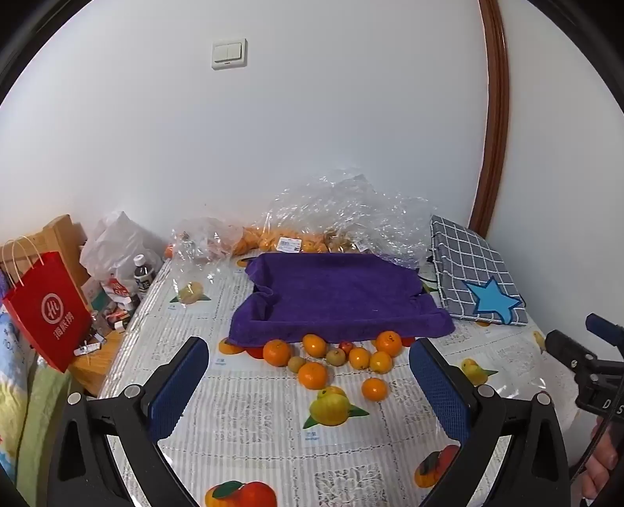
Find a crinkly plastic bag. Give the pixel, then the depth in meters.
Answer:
(337, 210), 0.620 meters

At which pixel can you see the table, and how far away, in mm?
[250,438], 224 mm

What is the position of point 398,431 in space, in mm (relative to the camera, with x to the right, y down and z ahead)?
(113, 226, 234)

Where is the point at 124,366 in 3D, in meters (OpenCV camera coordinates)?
(-0.312, 0.180, 0.276)

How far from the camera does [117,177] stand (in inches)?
21.27

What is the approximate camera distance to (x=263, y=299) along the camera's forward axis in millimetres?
413

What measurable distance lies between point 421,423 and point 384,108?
27.45 inches

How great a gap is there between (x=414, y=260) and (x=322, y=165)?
13.36 inches

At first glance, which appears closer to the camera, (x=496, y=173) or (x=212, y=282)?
(x=212, y=282)

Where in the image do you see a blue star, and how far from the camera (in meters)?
(494, 301), 0.426 meters

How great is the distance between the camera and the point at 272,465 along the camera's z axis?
0.640 feet

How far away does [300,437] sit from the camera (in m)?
0.231

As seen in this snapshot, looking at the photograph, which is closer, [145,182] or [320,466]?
[320,466]

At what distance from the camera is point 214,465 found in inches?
7.16

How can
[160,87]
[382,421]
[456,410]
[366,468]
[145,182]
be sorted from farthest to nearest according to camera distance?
1. [145,182]
2. [160,87]
3. [382,421]
4. [366,468]
5. [456,410]

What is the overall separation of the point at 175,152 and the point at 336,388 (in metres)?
0.671

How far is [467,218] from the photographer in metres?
0.739

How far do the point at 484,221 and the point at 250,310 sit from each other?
0.801 m

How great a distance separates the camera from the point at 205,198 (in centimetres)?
62.7

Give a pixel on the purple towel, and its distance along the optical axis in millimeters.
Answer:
(333,296), 465 millimeters

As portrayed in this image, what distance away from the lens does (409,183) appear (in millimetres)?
667
